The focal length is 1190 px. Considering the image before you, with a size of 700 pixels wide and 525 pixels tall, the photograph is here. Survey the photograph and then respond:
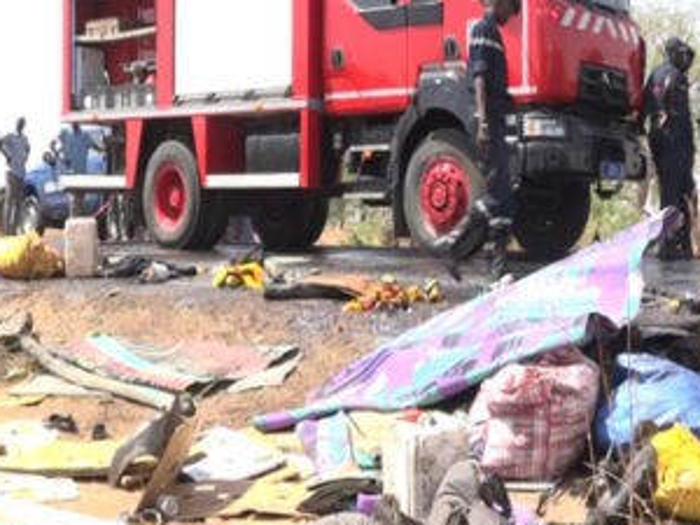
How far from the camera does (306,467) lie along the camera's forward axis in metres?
5.14

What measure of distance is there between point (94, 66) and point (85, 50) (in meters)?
0.20

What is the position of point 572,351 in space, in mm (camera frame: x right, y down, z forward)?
(961, 382, 5083)

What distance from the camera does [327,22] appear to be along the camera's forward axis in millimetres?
10479

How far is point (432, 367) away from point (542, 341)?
0.68 meters

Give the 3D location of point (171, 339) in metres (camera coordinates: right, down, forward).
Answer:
(-1.14, 0.49, 7.72)

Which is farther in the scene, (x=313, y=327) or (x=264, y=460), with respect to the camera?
(x=313, y=327)

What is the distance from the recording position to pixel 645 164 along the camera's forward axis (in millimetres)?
9844

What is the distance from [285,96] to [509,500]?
22.9ft

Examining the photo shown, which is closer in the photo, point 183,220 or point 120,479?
point 120,479

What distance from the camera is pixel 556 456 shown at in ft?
15.7

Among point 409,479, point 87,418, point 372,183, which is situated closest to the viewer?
point 409,479

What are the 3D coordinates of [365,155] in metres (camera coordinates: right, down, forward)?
(0.14, -0.93, 10.35)

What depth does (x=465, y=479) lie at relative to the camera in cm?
402

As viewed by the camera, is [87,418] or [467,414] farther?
[87,418]

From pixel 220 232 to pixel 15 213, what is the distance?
6.03m

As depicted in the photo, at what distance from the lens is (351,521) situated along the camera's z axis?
3.63 meters

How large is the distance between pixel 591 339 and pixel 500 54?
3148 millimetres

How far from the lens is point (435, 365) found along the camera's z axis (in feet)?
18.4

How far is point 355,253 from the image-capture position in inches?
461

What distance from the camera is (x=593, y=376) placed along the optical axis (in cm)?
496

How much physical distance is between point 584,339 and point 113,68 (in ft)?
30.9

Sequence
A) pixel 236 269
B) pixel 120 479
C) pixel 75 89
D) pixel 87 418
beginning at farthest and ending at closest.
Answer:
pixel 75 89 → pixel 236 269 → pixel 87 418 → pixel 120 479
